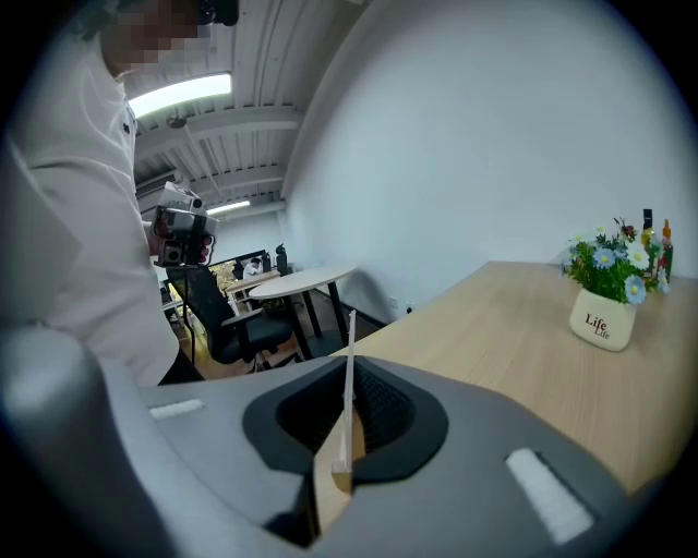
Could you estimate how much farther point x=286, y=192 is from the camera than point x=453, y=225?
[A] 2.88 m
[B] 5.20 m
[A]
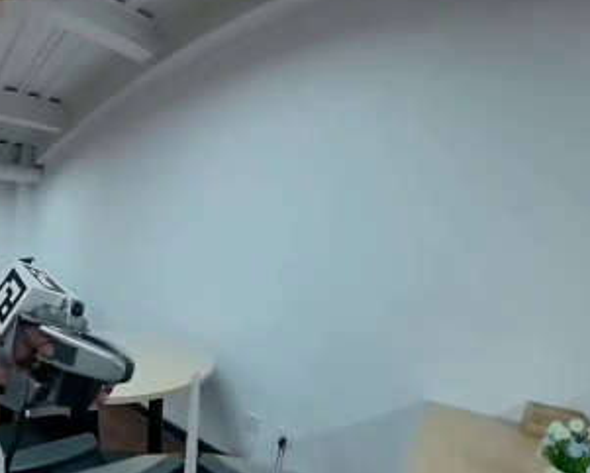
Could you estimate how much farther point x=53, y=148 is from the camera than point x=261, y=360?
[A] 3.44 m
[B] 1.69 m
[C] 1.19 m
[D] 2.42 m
[B]
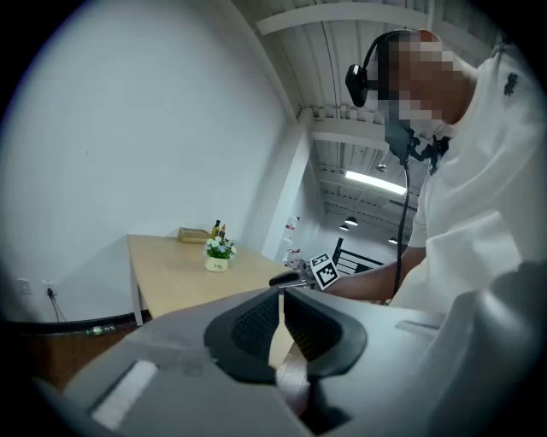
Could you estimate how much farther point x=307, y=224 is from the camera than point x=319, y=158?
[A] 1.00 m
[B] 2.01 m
[A]
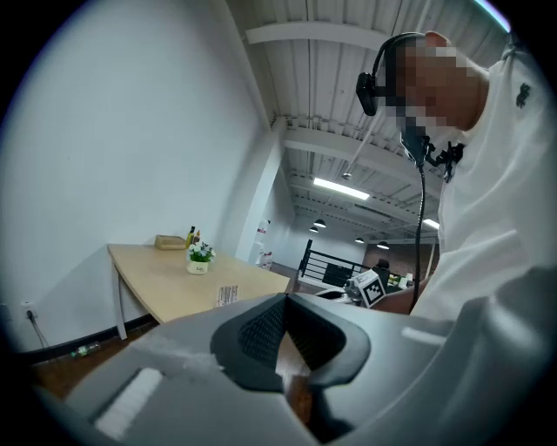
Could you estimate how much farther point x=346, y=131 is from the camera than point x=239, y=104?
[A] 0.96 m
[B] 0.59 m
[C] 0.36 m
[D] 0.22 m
[B]
